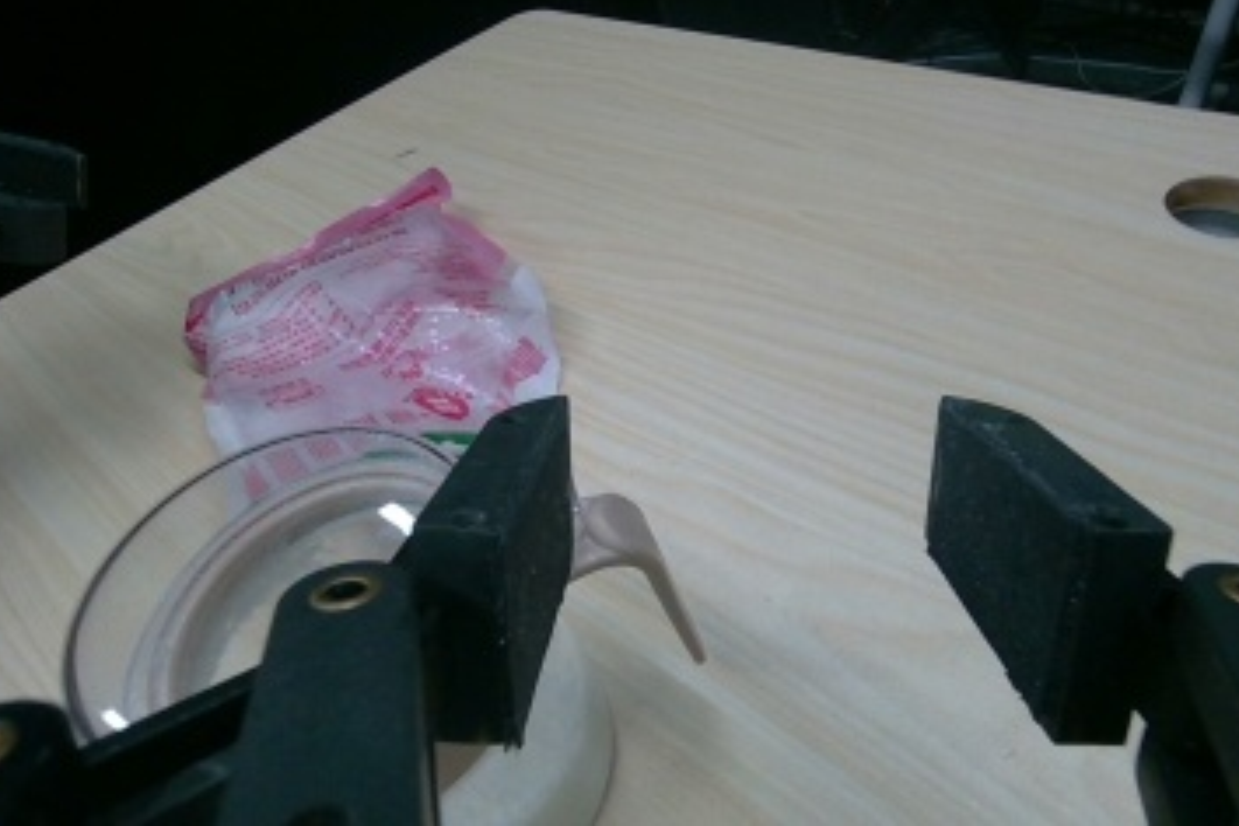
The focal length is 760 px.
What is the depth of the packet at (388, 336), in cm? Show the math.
Actual span ≈ 14.4 cm
Endpoints: (210, 433), (521, 265)
Span in the image = sqrt((521 - 210)^2 + (433 - 265)^2) = 353 px
Distance = focal length * actual span / span in the image = 760 * 14.4 / 353 = 31.0 cm
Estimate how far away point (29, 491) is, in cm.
32.6
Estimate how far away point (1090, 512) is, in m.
0.07
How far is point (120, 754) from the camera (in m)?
0.06
